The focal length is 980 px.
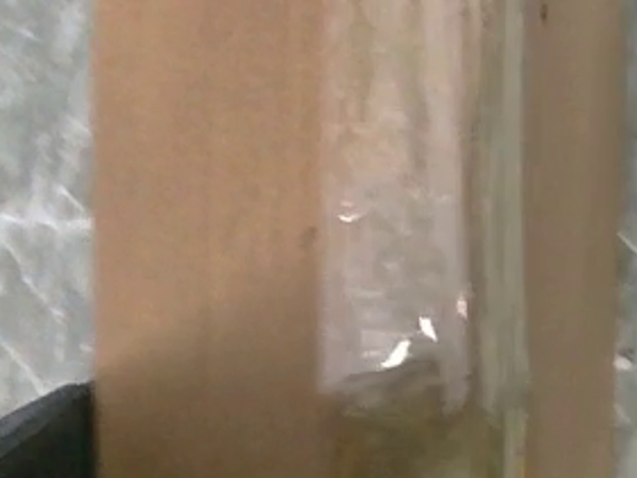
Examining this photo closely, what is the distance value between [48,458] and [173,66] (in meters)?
0.06

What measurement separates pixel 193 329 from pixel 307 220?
2.3 cm

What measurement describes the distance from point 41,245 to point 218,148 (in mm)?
253

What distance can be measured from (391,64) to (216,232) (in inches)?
1.28

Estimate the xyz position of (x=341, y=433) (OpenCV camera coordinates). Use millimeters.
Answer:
(3, 25, 123)

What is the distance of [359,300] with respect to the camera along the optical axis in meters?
0.12

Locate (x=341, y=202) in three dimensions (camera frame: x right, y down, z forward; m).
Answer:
(0.003, -0.004, 0.125)

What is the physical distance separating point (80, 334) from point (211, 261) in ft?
0.79

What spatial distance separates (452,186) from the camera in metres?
0.12

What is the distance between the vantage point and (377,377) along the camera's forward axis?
0.12 m

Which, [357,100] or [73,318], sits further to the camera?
[73,318]

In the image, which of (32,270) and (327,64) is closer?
(327,64)

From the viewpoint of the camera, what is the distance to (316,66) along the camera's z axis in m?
0.13

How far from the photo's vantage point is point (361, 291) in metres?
0.12

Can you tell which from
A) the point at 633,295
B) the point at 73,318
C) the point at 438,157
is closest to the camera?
the point at 438,157

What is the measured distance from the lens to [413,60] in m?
0.12

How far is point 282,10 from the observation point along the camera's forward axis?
0.13 meters

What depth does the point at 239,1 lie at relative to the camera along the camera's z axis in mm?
133

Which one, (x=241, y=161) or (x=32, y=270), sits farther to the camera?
(x=32, y=270)

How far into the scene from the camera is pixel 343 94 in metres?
0.13

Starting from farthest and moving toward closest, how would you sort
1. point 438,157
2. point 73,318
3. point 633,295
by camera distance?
point 73,318 > point 633,295 > point 438,157

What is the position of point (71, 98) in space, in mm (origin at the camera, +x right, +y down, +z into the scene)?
(-88, -50, 367)

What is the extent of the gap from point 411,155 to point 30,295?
278mm
